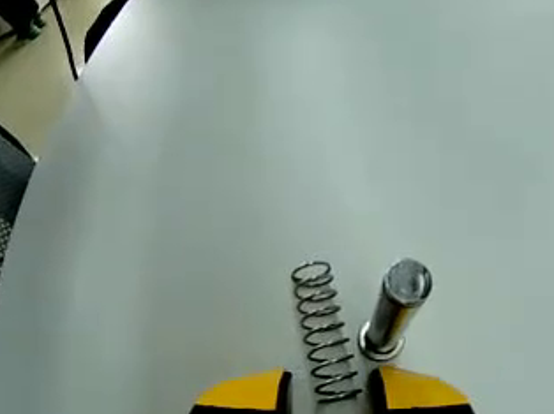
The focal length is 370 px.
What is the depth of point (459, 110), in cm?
20.3
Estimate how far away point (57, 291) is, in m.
0.136
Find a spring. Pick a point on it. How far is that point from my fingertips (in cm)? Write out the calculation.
Where the fingertips would meet: at (344, 365), depth ≈ 12.5 cm
Spring: at (316, 296), depth ≈ 13.7 cm
Ahead = object depth − fingertip depth = 13.7 − 12.5 = 1.2 cm
Right of the fingertips ≈ -1.0 cm
Down from the fingertips ≈ -2.4 cm
Distance = √(ahead² + right² + down²) = √(1.2² + (-1.0)² + (-2.4)²) = 2.9 cm
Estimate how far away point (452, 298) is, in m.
0.138
